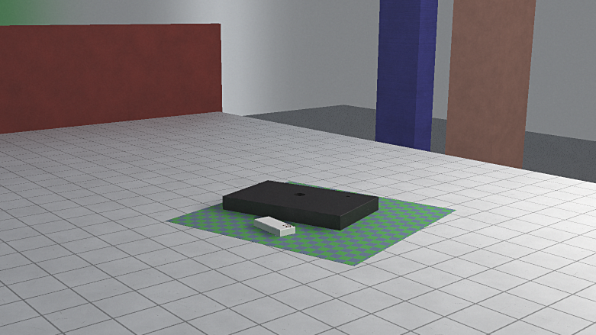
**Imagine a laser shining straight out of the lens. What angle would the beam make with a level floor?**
roughly 12 deg

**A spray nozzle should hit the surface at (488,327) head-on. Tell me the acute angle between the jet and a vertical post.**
roughly 0 deg

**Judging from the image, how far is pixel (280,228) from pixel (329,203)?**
roughly 11.5 centimeters

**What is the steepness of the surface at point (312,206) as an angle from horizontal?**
roughly 0 deg

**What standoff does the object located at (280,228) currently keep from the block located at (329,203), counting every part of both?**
roughly 2.3 centimeters

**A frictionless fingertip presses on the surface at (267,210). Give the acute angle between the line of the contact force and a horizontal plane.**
roughly 0 deg

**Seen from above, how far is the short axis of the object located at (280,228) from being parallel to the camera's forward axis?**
roughly 52 deg

